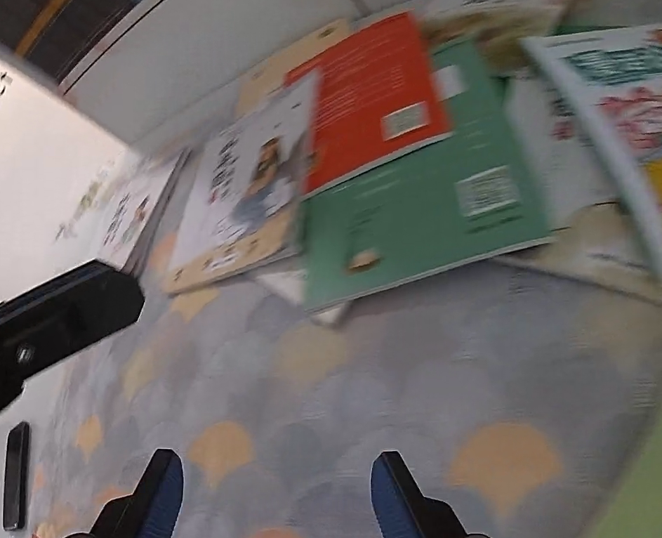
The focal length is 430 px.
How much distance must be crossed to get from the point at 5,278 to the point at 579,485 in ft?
5.90

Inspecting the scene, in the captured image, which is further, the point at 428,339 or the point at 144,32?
the point at 144,32

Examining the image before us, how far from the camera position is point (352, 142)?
323 mm

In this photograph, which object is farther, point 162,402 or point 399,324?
point 162,402

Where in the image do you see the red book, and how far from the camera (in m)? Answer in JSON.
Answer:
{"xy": [374, 98], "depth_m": 0.335}

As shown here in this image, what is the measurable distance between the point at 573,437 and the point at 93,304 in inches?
7.78

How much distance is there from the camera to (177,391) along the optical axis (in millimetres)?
318

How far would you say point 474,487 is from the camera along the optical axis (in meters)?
0.18

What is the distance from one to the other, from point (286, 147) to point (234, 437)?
243mm

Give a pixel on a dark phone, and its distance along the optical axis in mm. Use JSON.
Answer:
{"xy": [16, 474], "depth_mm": 415}

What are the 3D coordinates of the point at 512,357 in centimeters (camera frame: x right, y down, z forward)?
(9.3, 4.1, 20.4)

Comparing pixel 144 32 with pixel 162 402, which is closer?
pixel 162 402

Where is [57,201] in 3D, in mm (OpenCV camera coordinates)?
(-1146, -340, 1586)

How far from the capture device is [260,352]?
0.29 metres

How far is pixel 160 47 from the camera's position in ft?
1.79

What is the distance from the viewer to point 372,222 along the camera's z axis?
0.916 ft

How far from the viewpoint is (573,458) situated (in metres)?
0.16

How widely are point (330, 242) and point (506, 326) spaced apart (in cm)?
13.0

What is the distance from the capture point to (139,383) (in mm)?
349

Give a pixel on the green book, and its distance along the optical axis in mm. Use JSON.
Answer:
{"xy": [416, 211], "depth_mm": 261}
